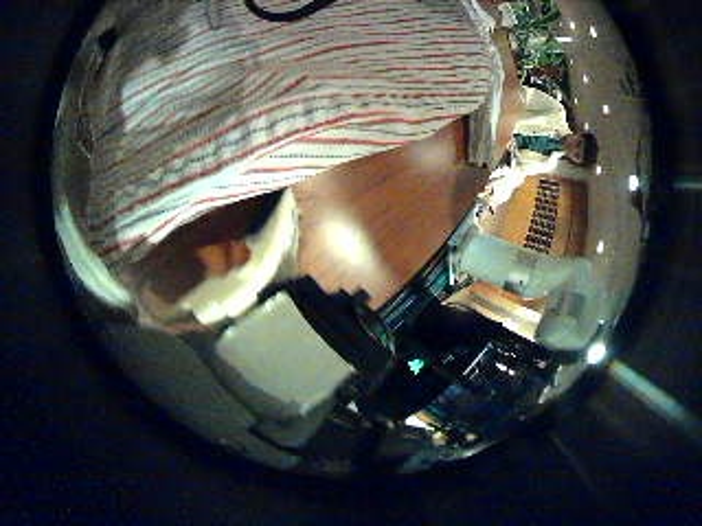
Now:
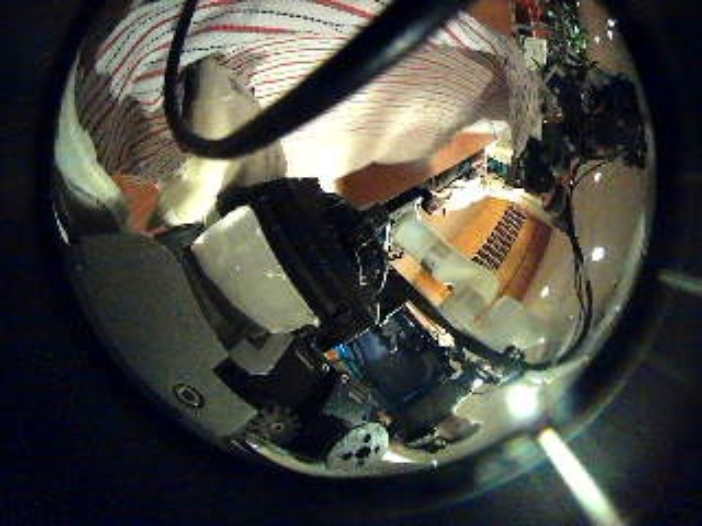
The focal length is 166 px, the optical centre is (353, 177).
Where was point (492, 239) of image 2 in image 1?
[536, 219]
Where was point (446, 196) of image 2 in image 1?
[489, 192]
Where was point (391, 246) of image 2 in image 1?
[457, 277]
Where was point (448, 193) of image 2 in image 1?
[490, 189]
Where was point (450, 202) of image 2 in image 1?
[495, 198]
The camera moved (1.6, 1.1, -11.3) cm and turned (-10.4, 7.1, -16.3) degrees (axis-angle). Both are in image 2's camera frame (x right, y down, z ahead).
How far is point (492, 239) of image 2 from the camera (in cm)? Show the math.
In image 1: (536, 219)
Lens distortion: too large to triangulate
Depth by eye ≈ 372.1 cm
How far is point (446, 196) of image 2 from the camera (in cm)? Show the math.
In image 1: (489, 192)
Lens distortion: too large to triangulate
Depth by eye ≈ 87.1 cm
